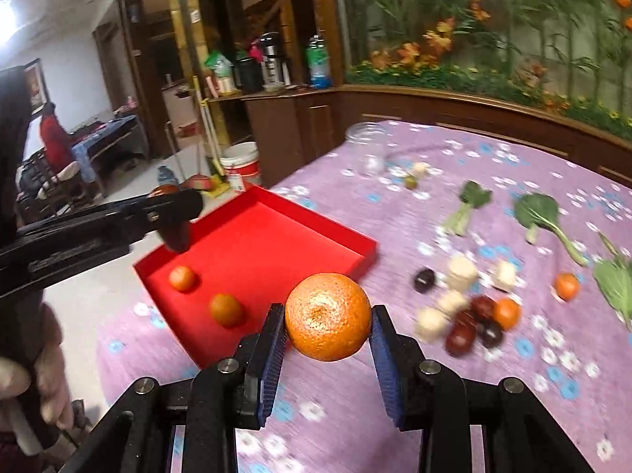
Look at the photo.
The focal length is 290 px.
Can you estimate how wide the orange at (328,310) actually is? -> 3.4 cm or so.
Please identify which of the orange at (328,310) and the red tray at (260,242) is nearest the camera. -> The orange, I think.
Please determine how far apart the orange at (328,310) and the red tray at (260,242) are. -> That's roughly 30.3 cm.
